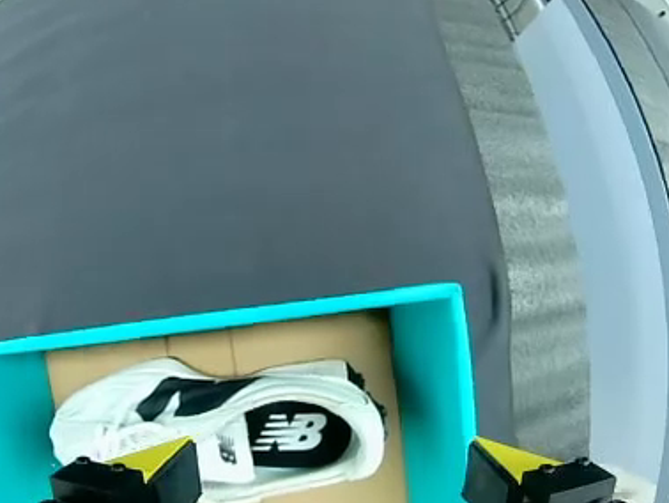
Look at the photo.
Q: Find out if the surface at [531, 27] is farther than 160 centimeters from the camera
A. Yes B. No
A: B
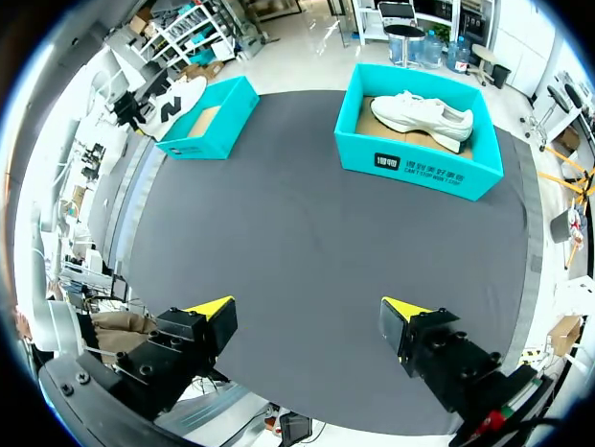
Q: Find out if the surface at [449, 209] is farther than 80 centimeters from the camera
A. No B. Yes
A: A
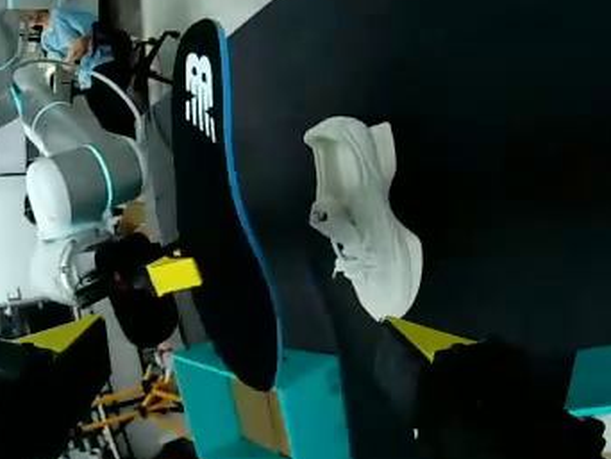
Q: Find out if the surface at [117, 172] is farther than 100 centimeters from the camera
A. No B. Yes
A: A
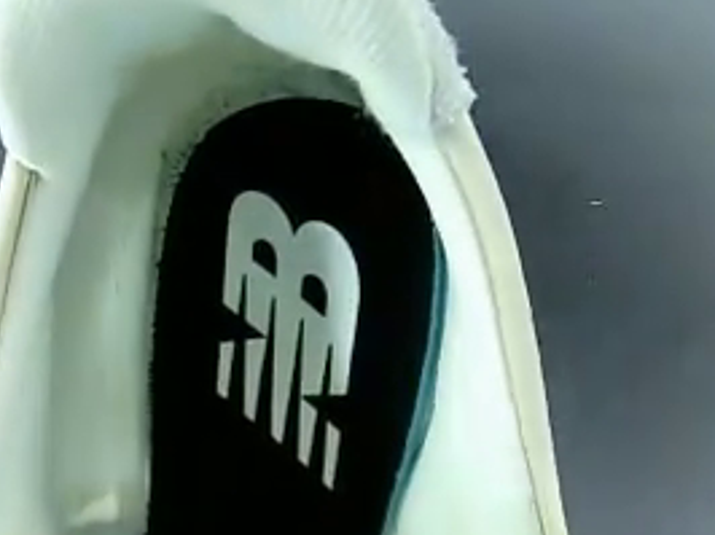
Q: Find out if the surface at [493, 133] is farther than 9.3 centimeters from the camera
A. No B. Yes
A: B
